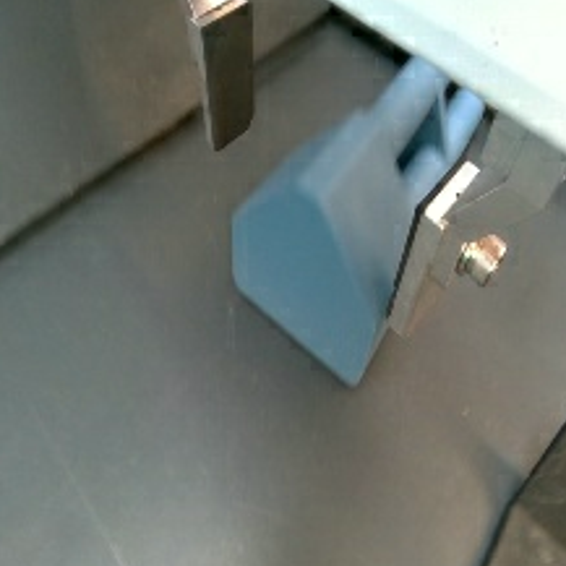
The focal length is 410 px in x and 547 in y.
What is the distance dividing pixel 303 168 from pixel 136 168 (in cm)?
12.1

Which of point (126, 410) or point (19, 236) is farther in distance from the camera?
point (19, 236)

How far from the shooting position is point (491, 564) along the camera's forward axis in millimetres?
130

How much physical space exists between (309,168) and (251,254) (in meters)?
0.041

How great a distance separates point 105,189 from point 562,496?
0.713 ft

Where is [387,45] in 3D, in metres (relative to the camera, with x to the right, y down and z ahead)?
(0.070, -0.119, 0.273)

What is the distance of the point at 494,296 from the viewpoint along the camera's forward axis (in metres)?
0.187

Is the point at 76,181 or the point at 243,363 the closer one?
the point at 243,363

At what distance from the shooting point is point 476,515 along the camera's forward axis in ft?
0.469

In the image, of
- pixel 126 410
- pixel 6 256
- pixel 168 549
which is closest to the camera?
pixel 168 549

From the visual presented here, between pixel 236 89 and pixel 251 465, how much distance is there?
109mm

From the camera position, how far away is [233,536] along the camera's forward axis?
0.137m

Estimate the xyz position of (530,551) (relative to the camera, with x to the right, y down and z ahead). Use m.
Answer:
(0.081, 0.066, 0.132)

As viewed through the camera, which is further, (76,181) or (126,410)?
(76,181)

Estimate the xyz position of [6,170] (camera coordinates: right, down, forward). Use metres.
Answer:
(-0.124, -0.038, 0.182)

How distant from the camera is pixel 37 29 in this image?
18.6 cm

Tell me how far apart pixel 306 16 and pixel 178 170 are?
0.125 metres

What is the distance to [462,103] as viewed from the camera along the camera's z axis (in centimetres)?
22.1

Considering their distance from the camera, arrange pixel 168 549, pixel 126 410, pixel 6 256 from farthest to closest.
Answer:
pixel 6 256 > pixel 126 410 > pixel 168 549

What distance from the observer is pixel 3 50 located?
179 mm

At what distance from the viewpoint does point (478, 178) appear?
0.337ft

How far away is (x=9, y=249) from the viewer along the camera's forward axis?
18.8 centimetres
